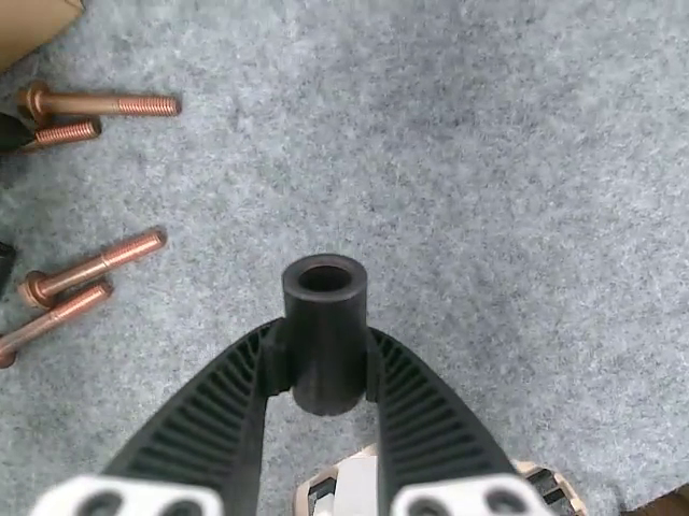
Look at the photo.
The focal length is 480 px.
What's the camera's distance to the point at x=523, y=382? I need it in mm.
Maybe 244 mm.
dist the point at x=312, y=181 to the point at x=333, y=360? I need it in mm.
The distance is about 141 mm.
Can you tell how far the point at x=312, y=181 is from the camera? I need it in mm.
It's about 241 mm away.
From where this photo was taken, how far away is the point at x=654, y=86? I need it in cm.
That's 22.7 cm.
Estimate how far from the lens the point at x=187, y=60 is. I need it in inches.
Roughly 9.4 in from the viewpoint.
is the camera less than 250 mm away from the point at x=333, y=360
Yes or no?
Yes.
